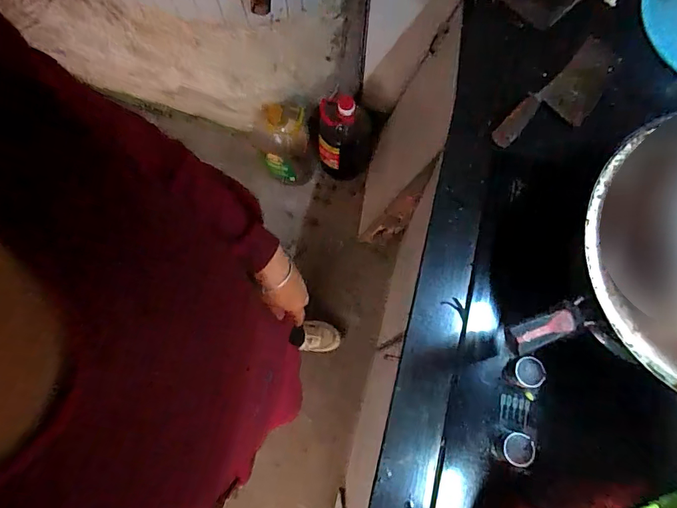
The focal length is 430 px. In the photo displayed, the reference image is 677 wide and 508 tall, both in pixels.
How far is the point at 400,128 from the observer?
1.252 m

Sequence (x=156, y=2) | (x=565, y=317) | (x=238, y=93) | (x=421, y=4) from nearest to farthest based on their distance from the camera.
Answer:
(x=565, y=317) < (x=156, y=2) < (x=421, y=4) < (x=238, y=93)

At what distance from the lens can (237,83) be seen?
3.755 ft

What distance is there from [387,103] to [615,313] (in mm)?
966

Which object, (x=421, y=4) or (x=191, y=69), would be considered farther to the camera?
(x=191, y=69)

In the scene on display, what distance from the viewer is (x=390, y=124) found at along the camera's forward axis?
4.143ft

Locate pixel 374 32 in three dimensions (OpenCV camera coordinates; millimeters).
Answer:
(91, -557, 1074)

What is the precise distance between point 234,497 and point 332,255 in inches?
30.82

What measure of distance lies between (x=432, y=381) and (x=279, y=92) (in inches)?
35.16

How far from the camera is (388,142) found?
129.5 centimetres

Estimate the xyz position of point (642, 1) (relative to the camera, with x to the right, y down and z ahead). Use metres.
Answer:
(0.494, -0.412, 0.696)

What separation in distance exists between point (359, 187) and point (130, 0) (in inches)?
30.65

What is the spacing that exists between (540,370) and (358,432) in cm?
89.5

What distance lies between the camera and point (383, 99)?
1244 millimetres

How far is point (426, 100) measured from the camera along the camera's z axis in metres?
1.151

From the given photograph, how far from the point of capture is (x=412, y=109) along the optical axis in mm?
1197

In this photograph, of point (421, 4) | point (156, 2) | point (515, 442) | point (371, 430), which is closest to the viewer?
point (515, 442)

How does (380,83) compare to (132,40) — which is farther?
(380,83)

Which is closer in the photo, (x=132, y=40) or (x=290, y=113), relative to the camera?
(x=132, y=40)

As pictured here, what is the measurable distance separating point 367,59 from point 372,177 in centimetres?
34.9

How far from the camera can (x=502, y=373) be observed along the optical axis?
556mm

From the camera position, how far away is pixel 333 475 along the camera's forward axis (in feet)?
4.103

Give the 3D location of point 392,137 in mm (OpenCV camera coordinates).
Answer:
(161, -350, 1284)
